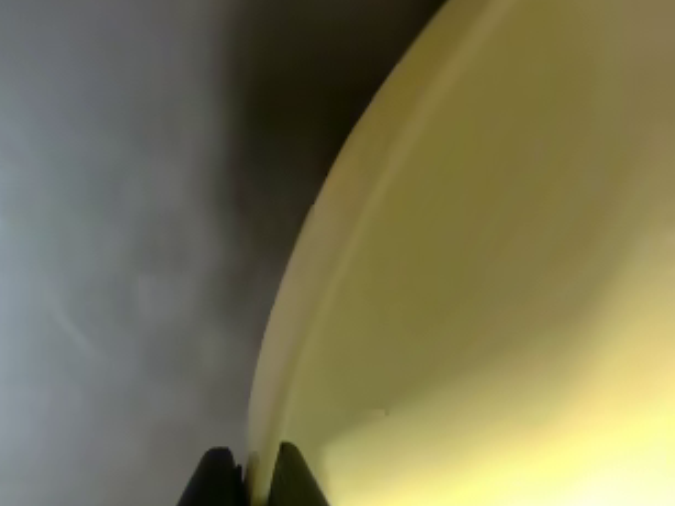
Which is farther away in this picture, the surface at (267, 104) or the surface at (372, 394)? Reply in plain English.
Comparing how far the surface at (267, 104) and the surface at (372, 394) are from the camera, the farther is the surface at (267, 104).
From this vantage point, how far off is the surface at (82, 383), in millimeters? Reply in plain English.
The image puts the surface at (82, 383) at a depth of 148 mm.
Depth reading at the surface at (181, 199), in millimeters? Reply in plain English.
The distance between the lens and the surface at (181, 199) is 140 mm.
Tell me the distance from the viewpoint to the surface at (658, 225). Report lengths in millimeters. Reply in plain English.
The range from the camera to the surface at (658, 225) is 139 mm.
